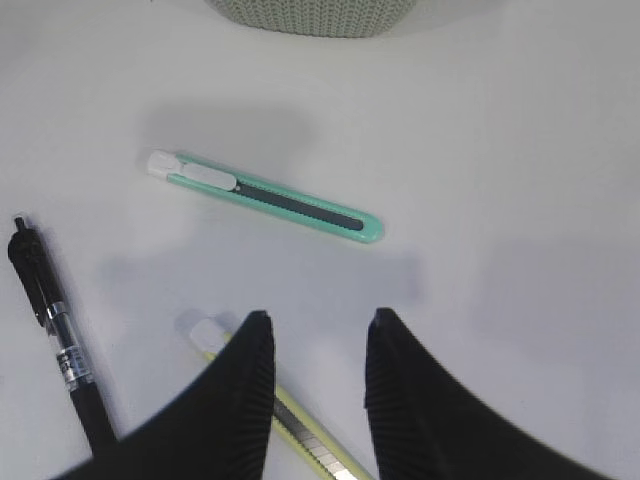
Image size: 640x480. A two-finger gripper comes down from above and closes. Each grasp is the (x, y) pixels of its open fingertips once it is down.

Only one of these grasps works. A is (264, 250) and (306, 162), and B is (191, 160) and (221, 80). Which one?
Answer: A

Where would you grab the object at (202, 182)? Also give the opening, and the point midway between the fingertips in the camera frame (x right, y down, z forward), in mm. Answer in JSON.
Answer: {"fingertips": [[254, 231], [278, 167]], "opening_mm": 38, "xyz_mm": [-30, -12, 265]}

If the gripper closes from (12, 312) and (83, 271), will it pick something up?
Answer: Yes

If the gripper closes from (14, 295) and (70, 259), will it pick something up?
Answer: Yes

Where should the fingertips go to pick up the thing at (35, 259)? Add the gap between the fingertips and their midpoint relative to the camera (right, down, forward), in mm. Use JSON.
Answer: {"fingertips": [[27, 344], [95, 306]], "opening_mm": 36, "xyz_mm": [-129, 52, 244]}

